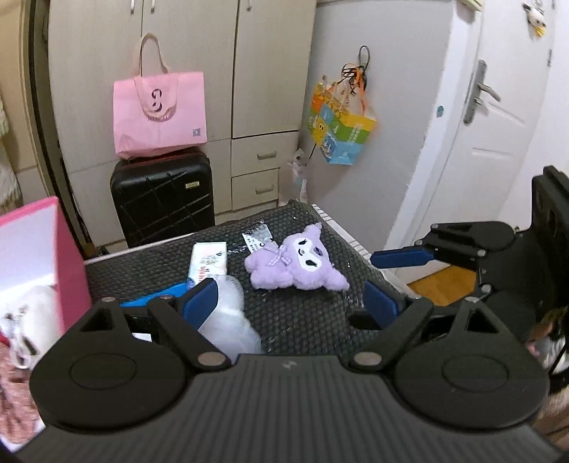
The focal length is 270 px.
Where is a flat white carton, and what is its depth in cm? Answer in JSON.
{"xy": [208, 261], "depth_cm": 30.1}
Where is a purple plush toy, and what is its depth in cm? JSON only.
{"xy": [298, 263], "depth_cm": 29.8}
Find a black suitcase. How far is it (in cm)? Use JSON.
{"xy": [163, 199], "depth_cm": 78.9}
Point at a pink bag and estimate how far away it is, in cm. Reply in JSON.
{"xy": [160, 114], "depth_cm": 72.6}
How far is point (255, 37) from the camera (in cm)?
82.9
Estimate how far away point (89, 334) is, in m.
0.054
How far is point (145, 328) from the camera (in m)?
0.079
